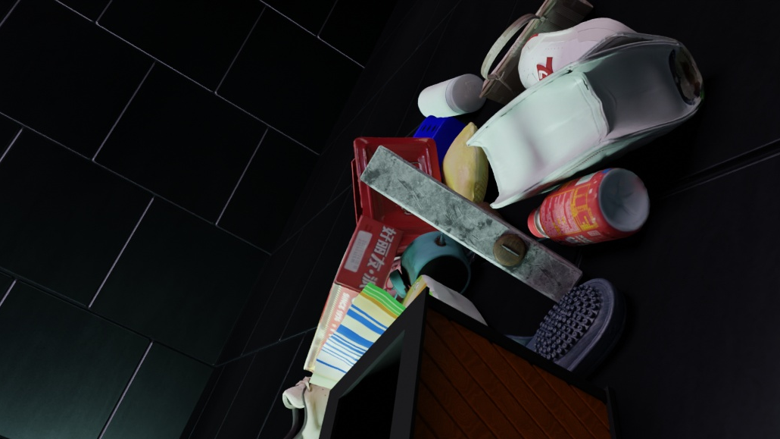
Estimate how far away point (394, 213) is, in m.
0.953
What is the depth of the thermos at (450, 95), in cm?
130.1
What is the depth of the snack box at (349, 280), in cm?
91.6
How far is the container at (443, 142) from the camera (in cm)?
112.8
